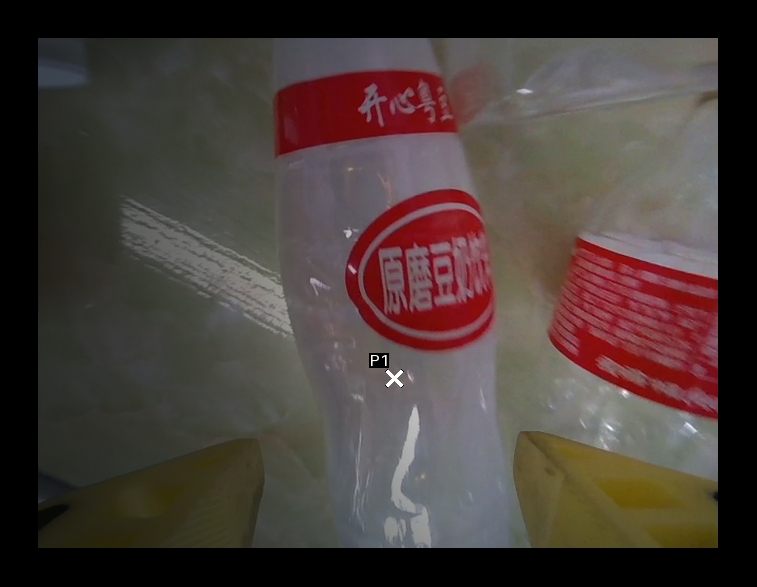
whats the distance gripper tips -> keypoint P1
Around 18 millimetres.
